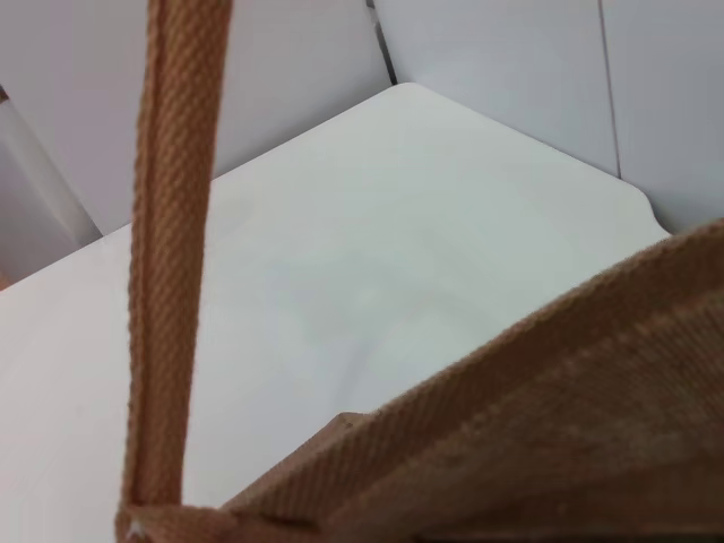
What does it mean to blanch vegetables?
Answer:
Boil briefly, then cool in ice water
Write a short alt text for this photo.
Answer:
Brown woven fabric with a strap-like strip in front of a plain white surface.
In terms of depth, which comes first from the camera: the bare table seen at [373, 260] or the spot at [307, 138]?
Answer:
The bare table seen at [373, 260].
How far apart are the bare table seen at [373, 260] and the spot at [395, 313] in real space, point to point?
Answer:
0.080 m.
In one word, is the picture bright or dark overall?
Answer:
Bright
How far away does the spot at [395, 313] sit from the point where this was shot?
Answer:
0.537 m.
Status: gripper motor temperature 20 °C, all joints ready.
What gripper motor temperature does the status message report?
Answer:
The gripper motor temperature is 20 °C.
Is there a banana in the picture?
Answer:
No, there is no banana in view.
